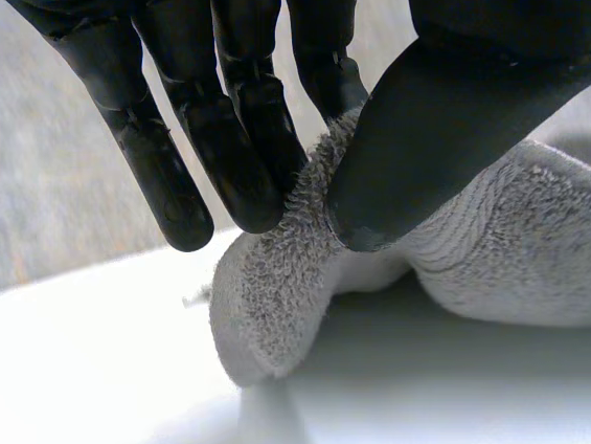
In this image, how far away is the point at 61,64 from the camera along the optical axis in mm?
480

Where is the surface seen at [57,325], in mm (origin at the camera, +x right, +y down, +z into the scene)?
(-229, 99, 394)

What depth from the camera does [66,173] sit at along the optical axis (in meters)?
0.508

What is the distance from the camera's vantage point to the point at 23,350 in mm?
359

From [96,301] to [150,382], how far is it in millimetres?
190

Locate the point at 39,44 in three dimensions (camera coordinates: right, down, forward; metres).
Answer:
(-0.286, -0.198, 0.470)

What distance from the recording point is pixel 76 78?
1.601 ft

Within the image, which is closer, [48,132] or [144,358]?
[144,358]

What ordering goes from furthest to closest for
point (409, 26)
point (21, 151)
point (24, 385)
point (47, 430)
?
point (409, 26) → point (21, 151) → point (24, 385) → point (47, 430)

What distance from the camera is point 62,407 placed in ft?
0.886

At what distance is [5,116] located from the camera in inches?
18.75

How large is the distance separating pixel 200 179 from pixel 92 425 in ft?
1.176

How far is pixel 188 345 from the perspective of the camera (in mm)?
311

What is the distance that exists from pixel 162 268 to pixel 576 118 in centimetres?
75.0

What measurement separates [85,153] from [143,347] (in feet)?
0.970

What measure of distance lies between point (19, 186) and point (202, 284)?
0.271m

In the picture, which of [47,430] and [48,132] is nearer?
[47,430]

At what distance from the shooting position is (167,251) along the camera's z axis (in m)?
0.539

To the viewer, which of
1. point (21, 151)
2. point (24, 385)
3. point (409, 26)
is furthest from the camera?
point (409, 26)

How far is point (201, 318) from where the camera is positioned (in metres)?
0.347

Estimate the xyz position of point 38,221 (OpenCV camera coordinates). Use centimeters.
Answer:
(-31.8, 0.0, 51.2)

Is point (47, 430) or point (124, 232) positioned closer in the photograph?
point (47, 430)

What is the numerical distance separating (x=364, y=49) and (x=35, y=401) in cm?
55.0
